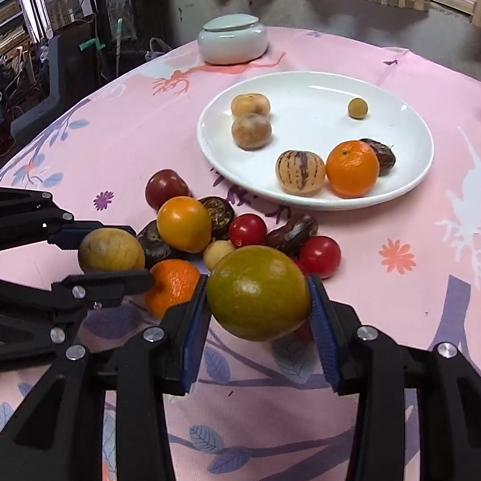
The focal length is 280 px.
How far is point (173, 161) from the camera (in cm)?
29.5
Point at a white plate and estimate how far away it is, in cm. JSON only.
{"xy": [413, 175], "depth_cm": 22.3}
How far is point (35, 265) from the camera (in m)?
0.21
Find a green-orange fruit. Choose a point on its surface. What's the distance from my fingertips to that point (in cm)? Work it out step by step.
Where the fingertips would meet: pixel (263, 288), depth ≈ 12.9 cm
Green-orange fruit: pixel (259, 292), depth ≈ 9.7 cm
Forward = object depth − fingertip depth = 9.7 − 12.9 = -3.2 cm
Right of the fingertips ≈ -0.2 cm
Down from the fingertips ≈ -0.8 cm
Distance = √(forward² + right² + down²) = √((-3.2)² + (-0.2)² + (-0.8)²) = 3.3 cm
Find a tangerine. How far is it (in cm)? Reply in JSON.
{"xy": [352, 168], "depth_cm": 21.1}
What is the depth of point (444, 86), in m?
0.38
